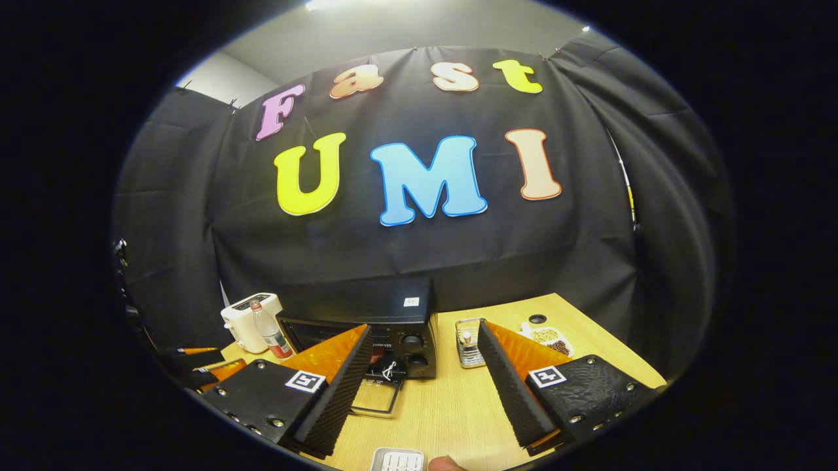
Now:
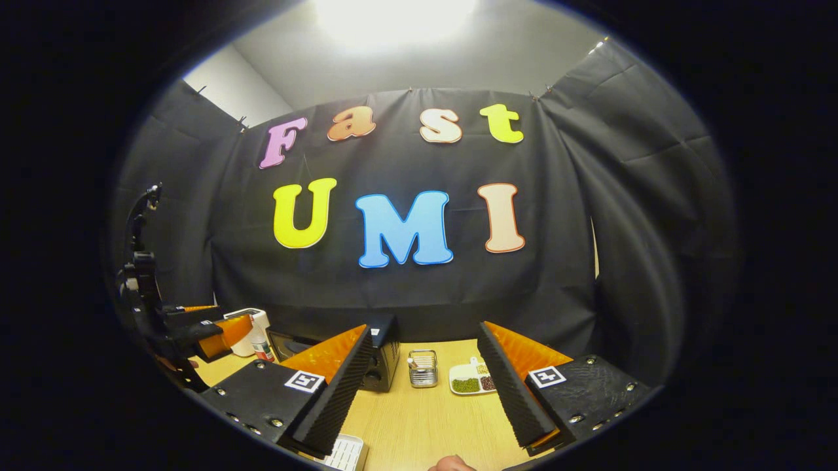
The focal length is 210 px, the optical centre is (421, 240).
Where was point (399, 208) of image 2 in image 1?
[421, 155]
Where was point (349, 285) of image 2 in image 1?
[371, 249]
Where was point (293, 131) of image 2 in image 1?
[290, 98]
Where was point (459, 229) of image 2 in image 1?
[490, 175]
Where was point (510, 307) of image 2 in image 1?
[553, 263]
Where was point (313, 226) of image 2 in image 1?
[322, 186]
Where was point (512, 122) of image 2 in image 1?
[527, 75]
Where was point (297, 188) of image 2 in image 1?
[300, 150]
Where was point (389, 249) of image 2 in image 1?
[414, 202]
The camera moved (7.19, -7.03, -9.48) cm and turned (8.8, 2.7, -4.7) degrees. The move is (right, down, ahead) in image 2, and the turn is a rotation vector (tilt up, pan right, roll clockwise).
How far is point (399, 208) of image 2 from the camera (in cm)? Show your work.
In image 1: (421, 155)
Lens distortion: too large to triangulate
Estimated depth ≈ 74.5 cm
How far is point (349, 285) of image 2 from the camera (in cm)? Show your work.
In image 1: (371, 249)
Lens distortion: too large to triangulate
Estimated depth ≈ 73.7 cm
